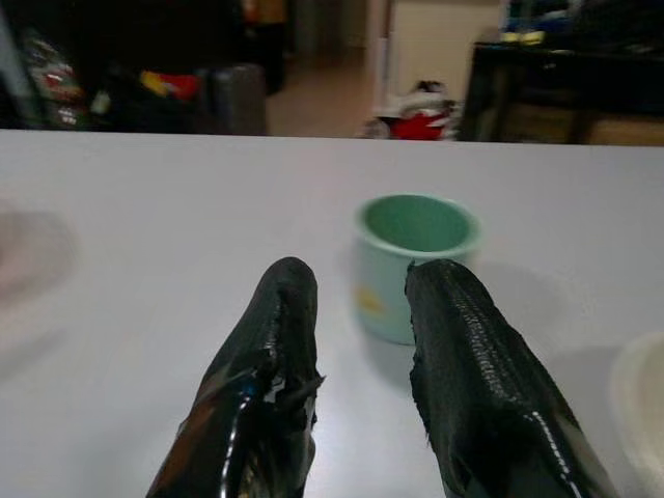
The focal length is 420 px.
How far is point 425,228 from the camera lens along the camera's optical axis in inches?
12.40

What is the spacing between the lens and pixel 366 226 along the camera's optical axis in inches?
11.95

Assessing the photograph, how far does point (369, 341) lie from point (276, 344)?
0.770 ft

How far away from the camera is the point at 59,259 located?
381 mm

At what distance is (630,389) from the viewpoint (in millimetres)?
206

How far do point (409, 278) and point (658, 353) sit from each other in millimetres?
192

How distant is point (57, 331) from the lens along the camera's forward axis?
306 millimetres

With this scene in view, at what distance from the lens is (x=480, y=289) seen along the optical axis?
0.262 feet

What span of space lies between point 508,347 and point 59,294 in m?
0.372

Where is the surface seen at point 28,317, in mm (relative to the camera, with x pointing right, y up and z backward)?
(-229, -56, -318)

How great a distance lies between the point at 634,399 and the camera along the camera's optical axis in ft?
0.669

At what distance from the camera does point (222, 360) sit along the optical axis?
0.067 m

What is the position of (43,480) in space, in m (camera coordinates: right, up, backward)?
(-0.146, -0.120, -0.214)

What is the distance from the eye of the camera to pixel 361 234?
266 mm

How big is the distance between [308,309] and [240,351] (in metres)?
0.021

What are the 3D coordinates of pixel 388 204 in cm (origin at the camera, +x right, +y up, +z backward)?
(4.3, 2.9, -31.4)

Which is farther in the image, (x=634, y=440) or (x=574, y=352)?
(x=574, y=352)

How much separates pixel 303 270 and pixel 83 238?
398 millimetres

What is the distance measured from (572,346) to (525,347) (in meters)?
0.269

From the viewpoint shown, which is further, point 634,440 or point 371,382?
point 371,382
